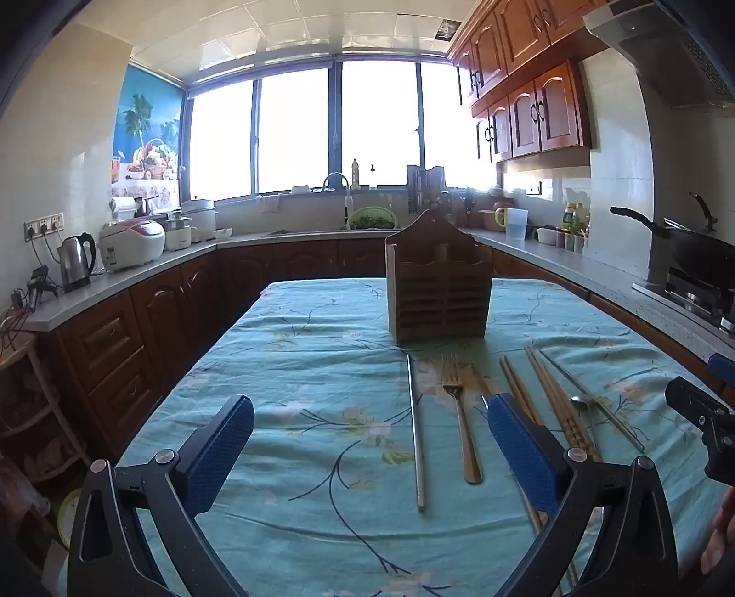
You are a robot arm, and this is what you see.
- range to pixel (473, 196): 1.723 meters
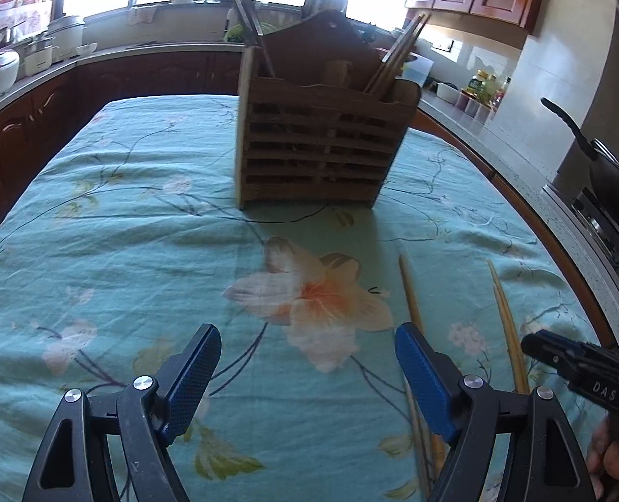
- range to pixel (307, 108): 0.185 meters
